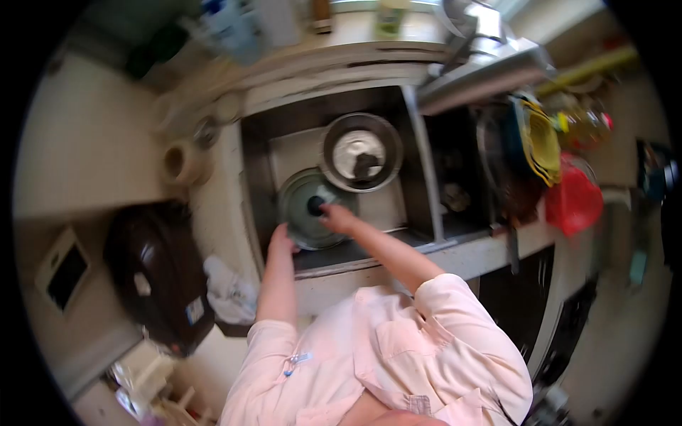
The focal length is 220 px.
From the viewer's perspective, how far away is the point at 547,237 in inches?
19.10

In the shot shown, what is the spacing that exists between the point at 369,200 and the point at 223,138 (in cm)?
58.2

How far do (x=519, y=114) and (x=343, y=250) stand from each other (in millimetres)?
624

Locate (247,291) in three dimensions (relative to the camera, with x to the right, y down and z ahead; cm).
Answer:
(-23.9, 18.1, 47.3)

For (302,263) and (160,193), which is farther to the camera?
(302,263)

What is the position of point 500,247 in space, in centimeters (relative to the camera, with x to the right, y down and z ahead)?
(42.0, 8.3, 47.6)

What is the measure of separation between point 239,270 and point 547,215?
0.923 meters

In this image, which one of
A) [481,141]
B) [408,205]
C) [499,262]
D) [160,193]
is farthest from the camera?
[408,205]

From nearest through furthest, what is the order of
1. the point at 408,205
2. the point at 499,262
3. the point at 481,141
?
the point at 481,141
the point at 499,262
the point at 408,205

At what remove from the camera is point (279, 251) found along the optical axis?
1.552ft

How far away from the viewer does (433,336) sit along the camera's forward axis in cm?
23.4

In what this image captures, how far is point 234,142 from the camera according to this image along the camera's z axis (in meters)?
0.443

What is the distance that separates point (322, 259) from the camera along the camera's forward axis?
648 millimetres

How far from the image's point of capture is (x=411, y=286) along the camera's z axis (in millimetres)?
354

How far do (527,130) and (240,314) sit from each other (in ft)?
2.571

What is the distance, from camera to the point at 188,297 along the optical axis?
13.73 inches

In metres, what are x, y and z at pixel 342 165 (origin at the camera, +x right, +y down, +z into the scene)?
(-0.008, -0.162, 0.667)

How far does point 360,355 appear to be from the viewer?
23.0 centimetres

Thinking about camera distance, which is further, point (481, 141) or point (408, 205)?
point (408, 205)

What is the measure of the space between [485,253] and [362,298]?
35.8 cm

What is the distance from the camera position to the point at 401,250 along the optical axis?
1.225ft

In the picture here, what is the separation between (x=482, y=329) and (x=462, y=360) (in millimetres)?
52

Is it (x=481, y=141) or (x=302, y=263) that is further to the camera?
(x=302, y=263)
